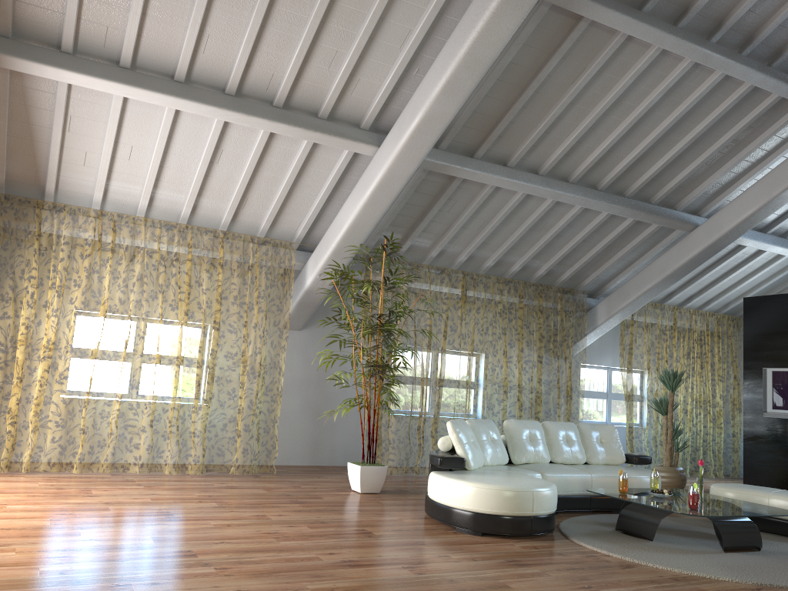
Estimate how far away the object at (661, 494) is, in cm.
546.3
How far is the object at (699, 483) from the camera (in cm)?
537.3
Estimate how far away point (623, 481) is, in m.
5.474
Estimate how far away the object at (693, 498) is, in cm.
490.6
